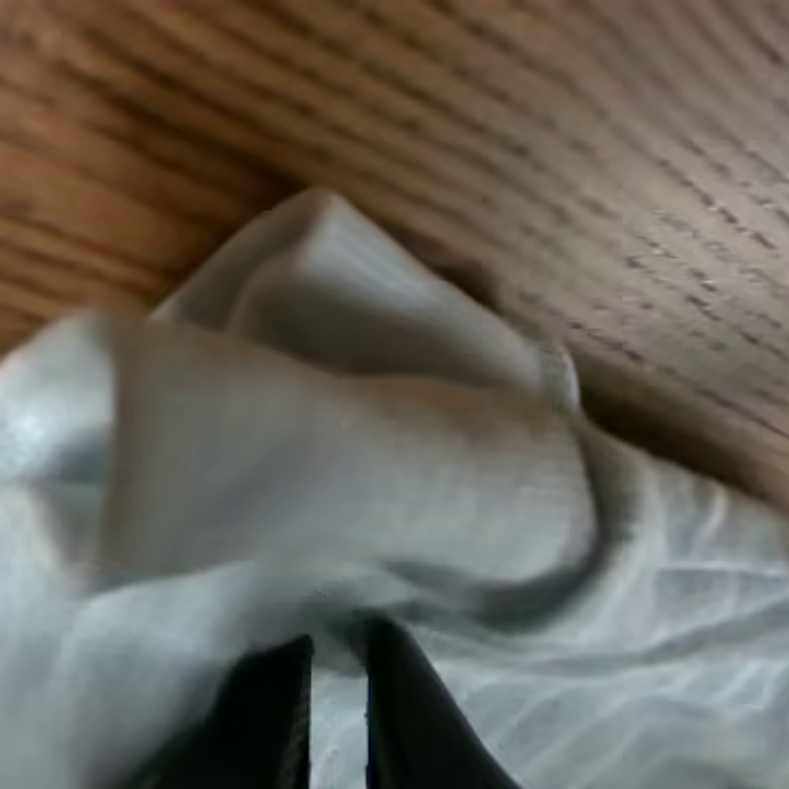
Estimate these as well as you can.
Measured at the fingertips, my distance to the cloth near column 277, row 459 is 4 cm.
